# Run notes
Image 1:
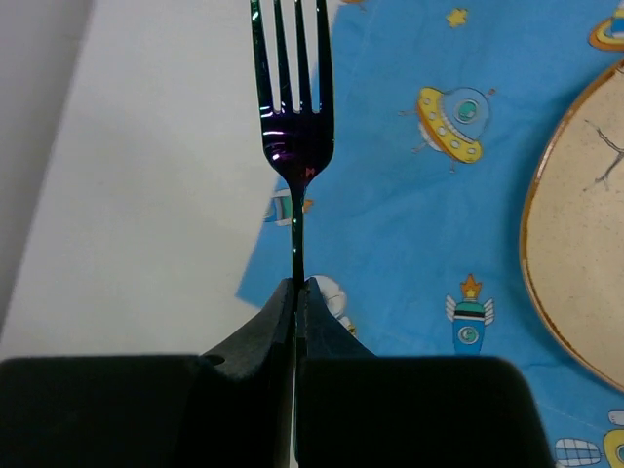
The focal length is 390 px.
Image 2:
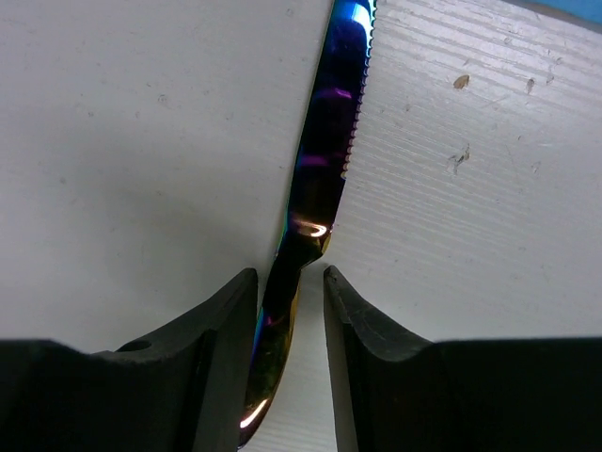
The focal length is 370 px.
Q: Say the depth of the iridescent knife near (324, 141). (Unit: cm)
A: It's roughly 13.4 centimeters from the lens.
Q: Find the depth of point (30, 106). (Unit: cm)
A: Maybe 13.4 centimeters.
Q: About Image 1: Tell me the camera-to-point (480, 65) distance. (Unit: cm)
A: 23.3 centimeters.
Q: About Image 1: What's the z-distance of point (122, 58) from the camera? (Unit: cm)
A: 34.3 centimeters, roughly.
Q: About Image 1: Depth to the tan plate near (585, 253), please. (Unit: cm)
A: Looks like 20.9 centimeters.
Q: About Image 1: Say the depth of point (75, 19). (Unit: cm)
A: Point (75, 19) sits about 36.1 centimeters away.
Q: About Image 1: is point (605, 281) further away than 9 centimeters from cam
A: Yes.
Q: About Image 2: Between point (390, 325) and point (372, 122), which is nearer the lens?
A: Point (390, 325) sits closer.
